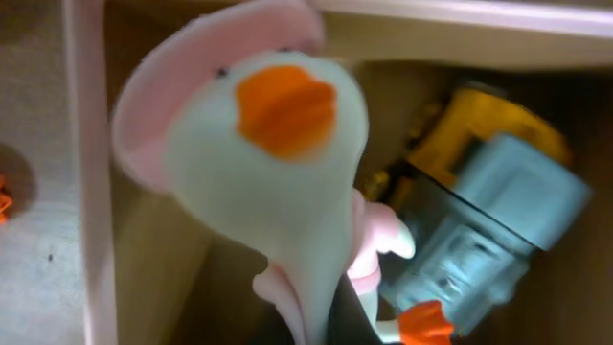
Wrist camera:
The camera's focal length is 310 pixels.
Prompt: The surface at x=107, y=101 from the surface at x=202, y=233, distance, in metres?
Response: 0.12

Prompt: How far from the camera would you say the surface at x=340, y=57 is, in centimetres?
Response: 17

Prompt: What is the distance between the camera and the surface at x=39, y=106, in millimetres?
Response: 201

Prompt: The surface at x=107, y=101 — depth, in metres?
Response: 0.11

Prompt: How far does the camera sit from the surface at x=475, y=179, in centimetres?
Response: 11

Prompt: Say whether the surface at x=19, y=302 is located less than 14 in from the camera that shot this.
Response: yes

